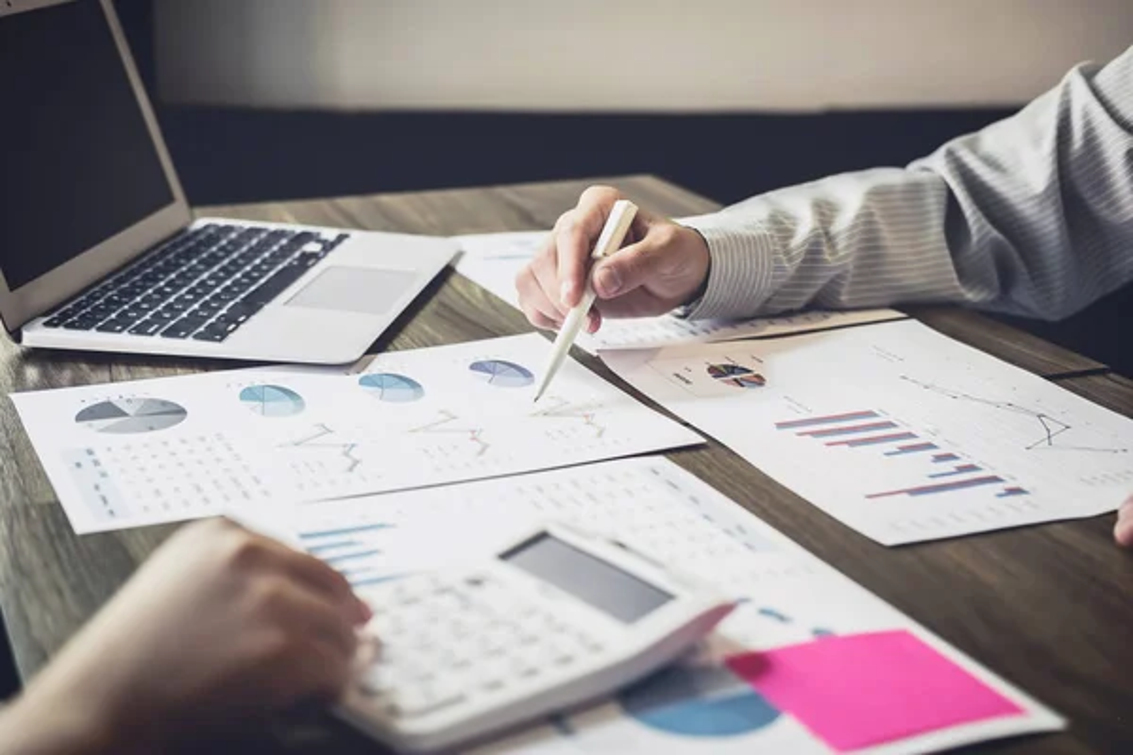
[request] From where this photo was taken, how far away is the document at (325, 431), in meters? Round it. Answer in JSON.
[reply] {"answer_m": 0.85}
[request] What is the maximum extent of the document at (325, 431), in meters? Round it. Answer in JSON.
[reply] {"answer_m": 0.27}
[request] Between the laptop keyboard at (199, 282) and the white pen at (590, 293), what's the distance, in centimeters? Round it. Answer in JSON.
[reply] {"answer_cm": 20}
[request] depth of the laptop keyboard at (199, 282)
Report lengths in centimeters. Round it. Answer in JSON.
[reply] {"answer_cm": 99}
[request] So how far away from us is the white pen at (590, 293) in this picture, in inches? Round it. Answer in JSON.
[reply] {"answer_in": 37}
